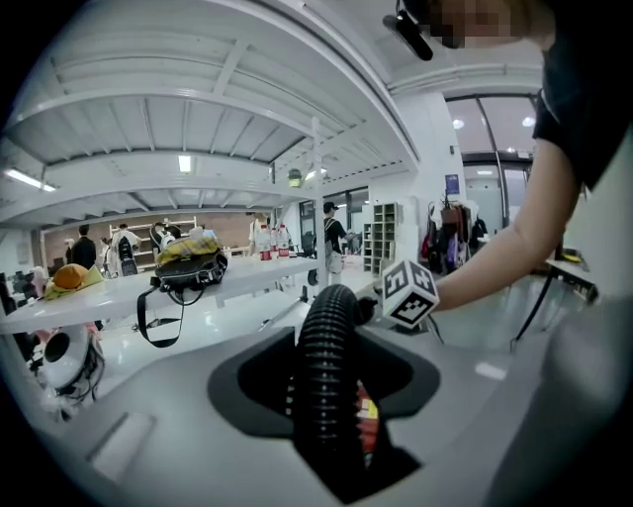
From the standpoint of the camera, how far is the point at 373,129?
1.657 m

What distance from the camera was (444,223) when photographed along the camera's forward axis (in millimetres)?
2303

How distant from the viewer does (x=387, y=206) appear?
3.197 metres

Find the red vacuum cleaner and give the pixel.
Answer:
(368, 423)

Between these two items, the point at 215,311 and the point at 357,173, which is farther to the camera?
the point at 357,173

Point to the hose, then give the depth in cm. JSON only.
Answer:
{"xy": [324, 385], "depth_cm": 7.2}

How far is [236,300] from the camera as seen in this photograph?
114.7cm

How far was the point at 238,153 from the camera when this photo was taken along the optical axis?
95.0cm

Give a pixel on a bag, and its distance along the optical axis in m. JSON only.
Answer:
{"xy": [188, 270], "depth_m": 0.420}

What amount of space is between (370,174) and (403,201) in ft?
4.073

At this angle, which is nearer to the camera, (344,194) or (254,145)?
(254,145)

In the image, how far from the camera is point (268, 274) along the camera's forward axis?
68.1cm

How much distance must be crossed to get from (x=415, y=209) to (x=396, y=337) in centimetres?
358.4

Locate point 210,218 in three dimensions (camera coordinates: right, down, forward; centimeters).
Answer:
(-375.4, -119.7, 433.4)

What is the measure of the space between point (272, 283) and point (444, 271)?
9.947 ft

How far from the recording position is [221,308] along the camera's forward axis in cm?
99.7

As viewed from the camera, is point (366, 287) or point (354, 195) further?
point (354, 195)

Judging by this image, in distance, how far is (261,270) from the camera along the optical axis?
68.7 cm

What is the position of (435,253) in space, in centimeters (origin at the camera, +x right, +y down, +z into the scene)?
(239.9, 1.2, 265.0)

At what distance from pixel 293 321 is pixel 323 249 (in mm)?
494
